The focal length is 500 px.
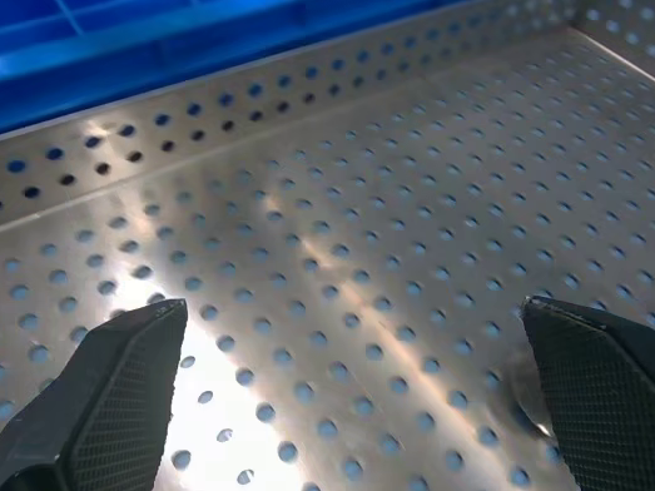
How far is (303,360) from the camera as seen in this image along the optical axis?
194 millimetres

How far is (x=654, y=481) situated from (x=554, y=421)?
0.026m

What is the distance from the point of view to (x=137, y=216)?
0.232 metres

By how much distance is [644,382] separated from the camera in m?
0.069

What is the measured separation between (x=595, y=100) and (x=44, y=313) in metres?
0.337

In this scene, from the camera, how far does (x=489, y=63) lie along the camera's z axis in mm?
336

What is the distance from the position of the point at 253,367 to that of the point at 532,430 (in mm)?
109

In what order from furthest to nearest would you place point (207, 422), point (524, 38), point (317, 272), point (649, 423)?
point (524, 38), point (317, 272), point (207, 422), point (649, 423)

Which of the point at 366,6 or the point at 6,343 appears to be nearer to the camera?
the point at 6,343

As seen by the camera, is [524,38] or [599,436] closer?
[599,436]

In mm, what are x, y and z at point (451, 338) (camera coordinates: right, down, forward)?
(52, 39, 208)

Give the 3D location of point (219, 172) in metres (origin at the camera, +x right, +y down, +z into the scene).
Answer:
(-0.056, -0.038, 0.254)

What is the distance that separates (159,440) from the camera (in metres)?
0.082

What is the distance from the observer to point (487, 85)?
0.321 m

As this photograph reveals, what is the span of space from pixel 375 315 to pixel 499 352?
53 millimetres

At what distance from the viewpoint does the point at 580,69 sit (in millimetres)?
342

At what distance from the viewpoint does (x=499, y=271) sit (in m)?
0.232

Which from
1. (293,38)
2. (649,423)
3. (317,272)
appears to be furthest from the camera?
(293,38)

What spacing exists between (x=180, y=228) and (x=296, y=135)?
87 mm

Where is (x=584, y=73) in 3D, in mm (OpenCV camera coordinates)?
(171, -115, 340)

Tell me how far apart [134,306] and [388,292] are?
0.109m

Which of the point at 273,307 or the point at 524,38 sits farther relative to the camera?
the point at 524,38

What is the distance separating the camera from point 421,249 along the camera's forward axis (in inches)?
9.32
